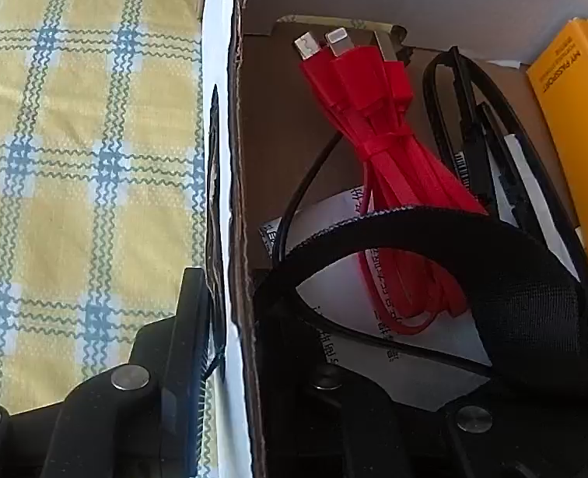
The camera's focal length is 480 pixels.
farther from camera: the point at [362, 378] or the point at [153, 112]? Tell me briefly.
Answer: My answer is the point at [153, 112].
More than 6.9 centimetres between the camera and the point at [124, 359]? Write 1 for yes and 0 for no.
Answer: 1
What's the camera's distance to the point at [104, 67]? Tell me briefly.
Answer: Roughly 14.4 centimetres from the viewpoint.
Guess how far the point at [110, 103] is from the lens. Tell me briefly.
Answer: The point at [110, 103] sits about 14.2 centimetres away.
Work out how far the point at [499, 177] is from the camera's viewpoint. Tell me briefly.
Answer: It's roughly 15.5 centimetres from the lens.
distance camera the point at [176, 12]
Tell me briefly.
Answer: Roughly 15.8 centimetres from the viewpoint.
